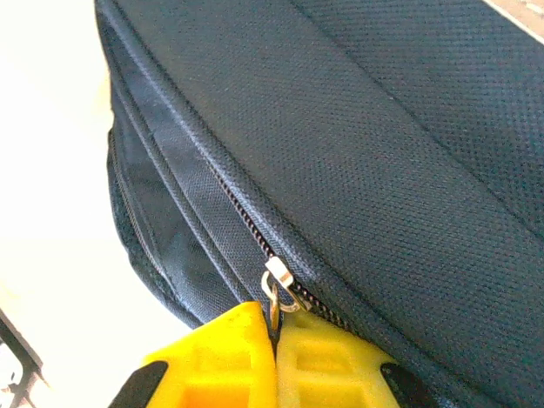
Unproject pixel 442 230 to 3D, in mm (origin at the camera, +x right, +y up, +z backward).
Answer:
(38, -6, -76)

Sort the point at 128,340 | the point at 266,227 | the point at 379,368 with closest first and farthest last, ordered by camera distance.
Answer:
1. the point at 379,368
2. the point at 266,227
3. the point at 128,340

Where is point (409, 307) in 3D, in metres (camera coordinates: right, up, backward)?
(0.030, -0.023, -0.075)

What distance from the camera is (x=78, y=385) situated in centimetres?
27.7

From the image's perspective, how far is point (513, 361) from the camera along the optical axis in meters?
0.068

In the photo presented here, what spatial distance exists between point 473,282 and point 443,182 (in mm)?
23

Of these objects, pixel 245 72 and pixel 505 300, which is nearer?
pixel 505 300

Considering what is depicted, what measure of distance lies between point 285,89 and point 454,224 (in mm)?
54

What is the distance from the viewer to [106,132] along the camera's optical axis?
0.881ft

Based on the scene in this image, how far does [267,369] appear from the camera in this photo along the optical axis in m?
0.061

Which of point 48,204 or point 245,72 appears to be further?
point 48,204

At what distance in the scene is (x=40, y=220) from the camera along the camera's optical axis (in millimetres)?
304

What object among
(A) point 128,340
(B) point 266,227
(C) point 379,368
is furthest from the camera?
(A) point 128,340

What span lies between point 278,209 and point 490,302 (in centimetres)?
5.0

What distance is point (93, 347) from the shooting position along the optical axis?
271 millimetres

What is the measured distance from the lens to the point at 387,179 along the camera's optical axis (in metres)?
0.081

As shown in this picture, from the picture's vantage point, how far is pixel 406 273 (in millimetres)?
76

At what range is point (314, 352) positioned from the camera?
0.071 meters

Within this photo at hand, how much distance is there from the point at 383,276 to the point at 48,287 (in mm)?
317

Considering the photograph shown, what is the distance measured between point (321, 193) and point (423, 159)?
0.025 meters

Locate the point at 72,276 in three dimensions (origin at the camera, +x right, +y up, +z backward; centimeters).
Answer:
(-16.7, -6.0, -28.3)

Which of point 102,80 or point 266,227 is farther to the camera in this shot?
point 102,80

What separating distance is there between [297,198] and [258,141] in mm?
19
